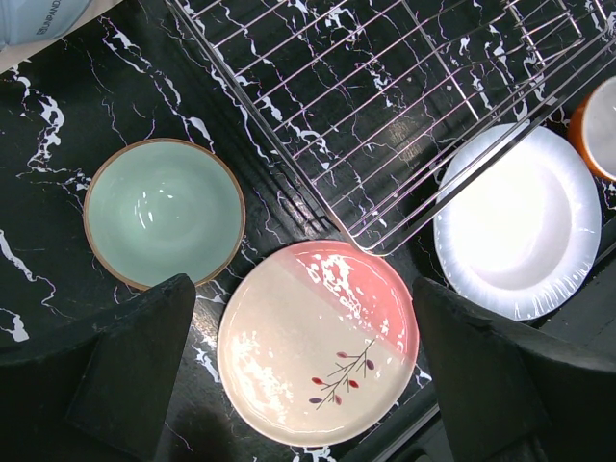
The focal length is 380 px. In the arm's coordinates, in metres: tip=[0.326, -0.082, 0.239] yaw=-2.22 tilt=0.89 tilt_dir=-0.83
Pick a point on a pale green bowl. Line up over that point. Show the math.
Pale green bowl: at (166, 212)
Spot straight below the gripper: (254, 255)
Gap right in the image ≈ -0.079 m
Gap up in the image ≈ 0.038 m
Image right, in the arm's axes = (cos(yaw), sin(yaw)) = (cos(-2.22), sin(-2.22)) = (-0.605, -0.797)
Image up, in the arm's axes = (-sin(yaw), cos(yaw)) = (0.797, -0.605)
Move = gap right × image right + gap up × image up = -0.079 × (-0.605, -0.797) + 0.038 × (0.797, -0.605) = (0.078, 0.040) m
Goal = tip + move = (0.326, -0.082) + (0.078, 0.040) = (0.404, -0.042) m
Length of the move = √(0.078² + 0.040²) = 0.088 m
Lined up before the move (within 0.02 m)? 0.088 ≥ 0.02, so no
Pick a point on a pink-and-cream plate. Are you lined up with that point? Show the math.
Pink-and-cream plate: at (320, 336)
Spot straight below the gripper: (254, 255)
Gap right in the image ≈ 0.067 m
Gap up in the image ≈ -0.082 m
Image right, in the arm's axes = (cos(yaw), sin(yaw)) = (cos(-2.22), sin(-2.22)) = (-0.605, -0.797)
Image up, in the arm's axes = (-sin(yaw), cos(yaw)) = (0.797, -0.605)
Move = gap right × image right + gap up × image up = 0.067 × (-0.605, -0.797) + (-0.082) × (0.797, -0.605) = (-0.106, -0.004) m
Goal = tip + move = (0.326, -0.082) + (-0.106, -0.004) = (0.220, -0.086) m
Length of the move = √((-0.106)² + (-0.004)²) = 0.106 m
Lined up (within 0.02 m)? 0.106 ≥ 0.02, so no
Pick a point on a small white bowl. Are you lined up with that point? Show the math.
Small white bowl: at (516, 238)
Spot straight below the gripper: (254, 255)
Gap right in the image ≈ 0.292 m
Gap up in the image ≈ 0.022 m
Image right, in the arm's axes = (cos(yaw), sin(yaw)) = (cos(-2.22), sin(-2.22)) = (-0.605, -0.797)
Image up, in the arm's axes = (-sin(yaw), cos(yaw)) = (0.797, -0.605)
Move = gap right × image right + gap up × image up = 0.292 × (-0.605, -0.797) + 0.022 × (0.797, -0.605) = (-0.159, -0.246) m
Goal = tip + move = (0.326, -0.082) + (-0.159, -0.246) = (0.167, -0.328) m
Length of the move = √((-0.159)² + (-0.246)²) = 0.293 m
Lined up (within 0.02 m)? 0.293 ≥ 0.02, so no
